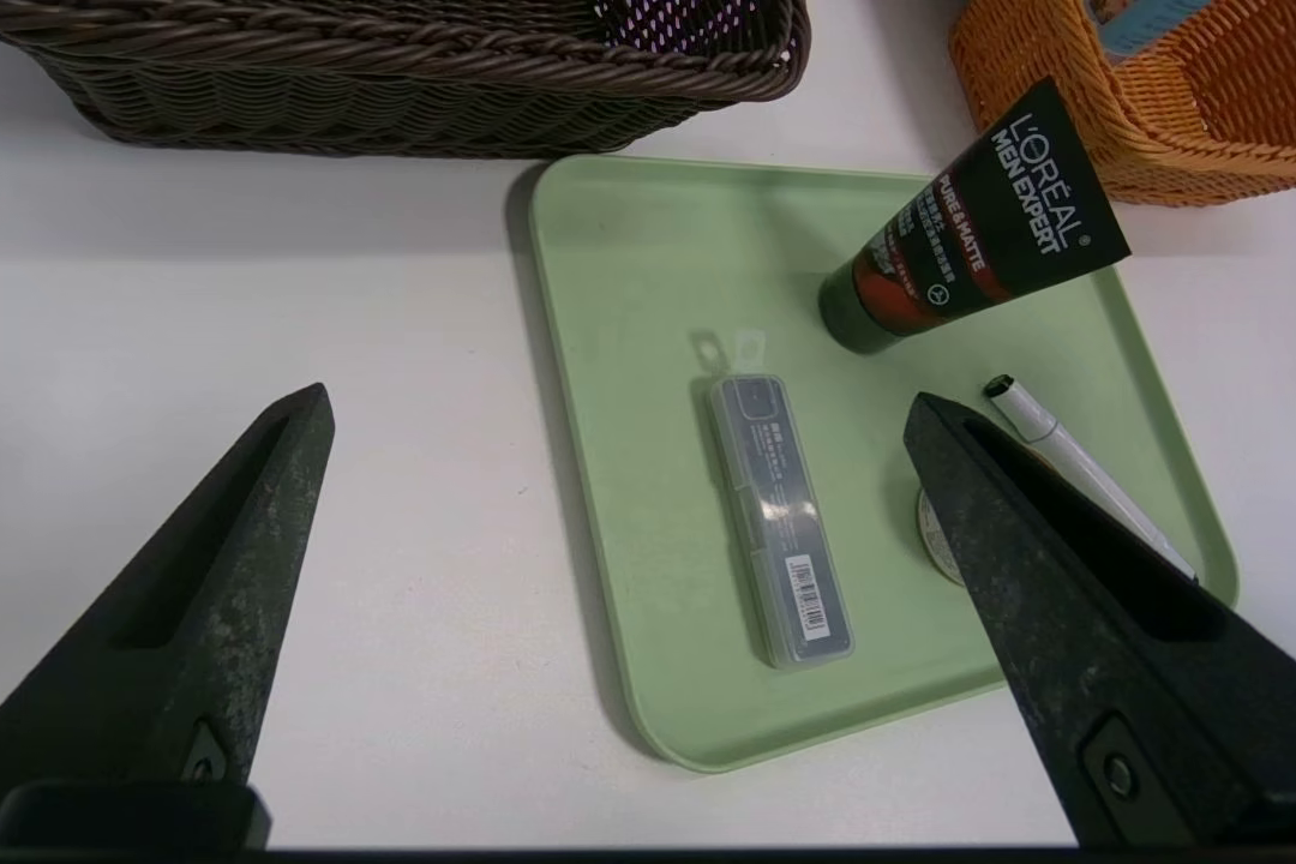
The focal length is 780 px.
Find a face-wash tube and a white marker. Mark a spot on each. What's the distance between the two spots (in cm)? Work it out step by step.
Face-wash tube: pixel (1003, 229), depth ≈ 30.7 cm
White marker: pixel (1035, 424), depth ≈ 40.0 cm
Offset across the image ≈ 10.4 cm
Depth offset = 40.0 - 30.7 = 9.3 cm
Total distance = sqrt(offset across the image^2 + depth offset^2) = sqrt(10.4^2 + 9.3^2) = 14.0 cm
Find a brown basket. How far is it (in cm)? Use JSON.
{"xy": [486, 79], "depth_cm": 24.9}
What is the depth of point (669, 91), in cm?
27.3
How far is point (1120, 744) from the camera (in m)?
0.076
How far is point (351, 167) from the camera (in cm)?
32.6
